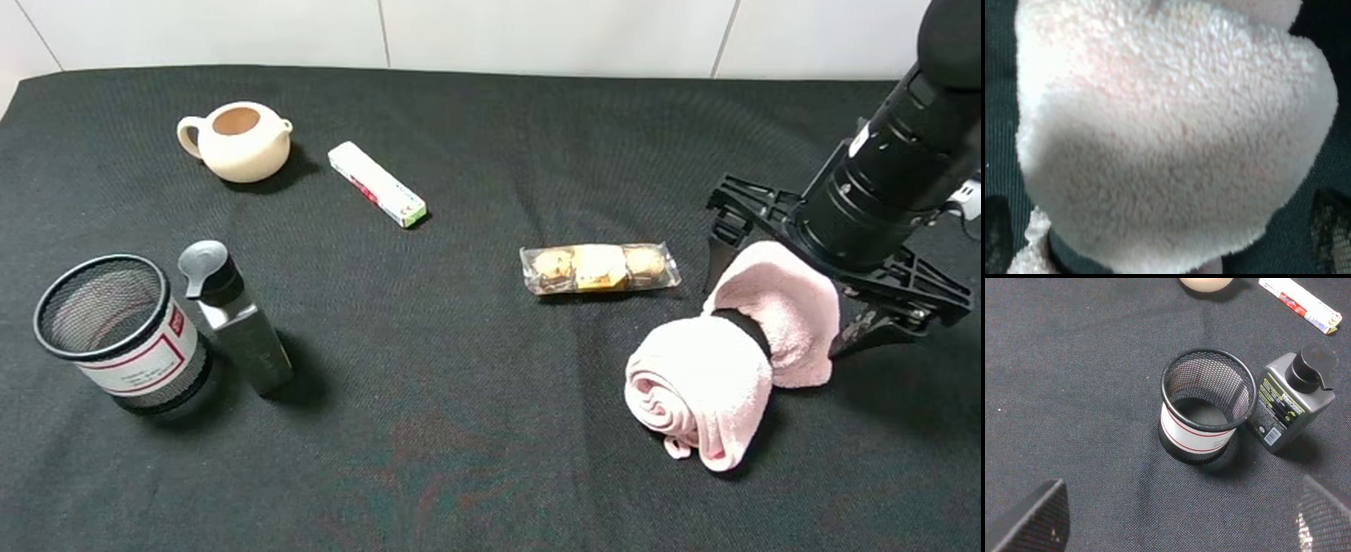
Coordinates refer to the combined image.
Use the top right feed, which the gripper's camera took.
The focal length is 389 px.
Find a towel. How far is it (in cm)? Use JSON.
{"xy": [1166, 127], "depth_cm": 8.9}
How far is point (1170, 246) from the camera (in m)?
0.11
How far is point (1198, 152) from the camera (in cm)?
9.2
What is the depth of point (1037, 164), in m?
0.10
